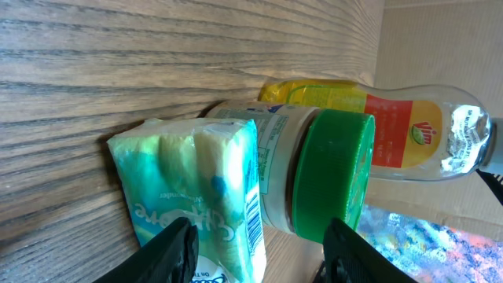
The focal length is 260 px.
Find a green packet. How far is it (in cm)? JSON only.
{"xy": [185, 159], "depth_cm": 8.7}
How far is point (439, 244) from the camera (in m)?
0.779
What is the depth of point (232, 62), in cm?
16.0
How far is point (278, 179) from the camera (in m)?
0.105
